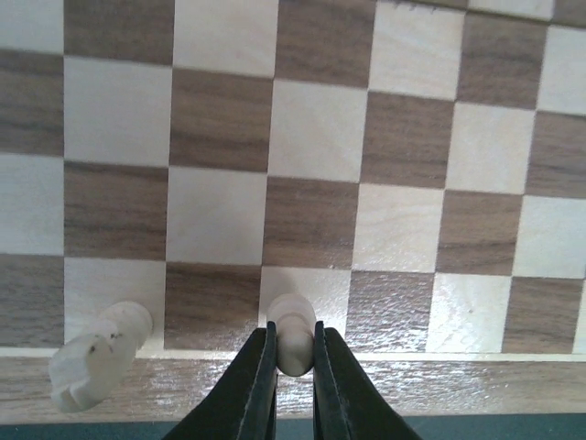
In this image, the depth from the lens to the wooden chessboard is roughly 12.1 centimeters.
